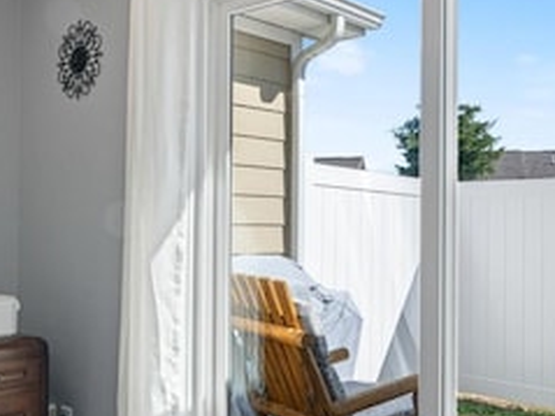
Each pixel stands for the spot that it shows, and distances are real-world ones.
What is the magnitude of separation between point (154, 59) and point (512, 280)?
147 cm

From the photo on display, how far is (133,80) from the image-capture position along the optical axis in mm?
2863

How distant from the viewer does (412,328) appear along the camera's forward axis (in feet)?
7.52

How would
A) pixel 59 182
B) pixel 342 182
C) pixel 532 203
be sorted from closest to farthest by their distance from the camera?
pixel 532 203, pixel 342 182, pixel 59 182

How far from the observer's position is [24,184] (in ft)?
11.8

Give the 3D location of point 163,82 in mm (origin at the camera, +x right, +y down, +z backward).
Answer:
(-414, -449, -2759)

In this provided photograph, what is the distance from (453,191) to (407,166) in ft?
0.61

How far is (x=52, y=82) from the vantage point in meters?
3.47

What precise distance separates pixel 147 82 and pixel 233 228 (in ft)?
2.05

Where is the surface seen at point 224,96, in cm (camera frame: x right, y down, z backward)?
(-20, -41, -287)

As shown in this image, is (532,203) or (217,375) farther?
(217,375)

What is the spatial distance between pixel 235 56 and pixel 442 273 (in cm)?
120

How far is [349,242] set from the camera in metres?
2.51

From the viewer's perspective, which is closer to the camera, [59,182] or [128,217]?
[128,217]

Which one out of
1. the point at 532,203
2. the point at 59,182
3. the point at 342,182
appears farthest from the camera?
the point at 59,182

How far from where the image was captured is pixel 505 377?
214 centimetres

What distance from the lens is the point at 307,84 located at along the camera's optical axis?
2.66 metres

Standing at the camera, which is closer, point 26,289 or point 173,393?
point 173,393

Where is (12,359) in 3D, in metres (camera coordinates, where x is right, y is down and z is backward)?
(-1.04, 0.59, -2.92)

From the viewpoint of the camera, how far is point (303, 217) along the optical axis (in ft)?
8.72

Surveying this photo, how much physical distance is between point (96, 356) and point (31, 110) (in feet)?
4.01

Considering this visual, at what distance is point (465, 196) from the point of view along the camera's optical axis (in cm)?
218

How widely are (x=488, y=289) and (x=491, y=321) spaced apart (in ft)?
0.30
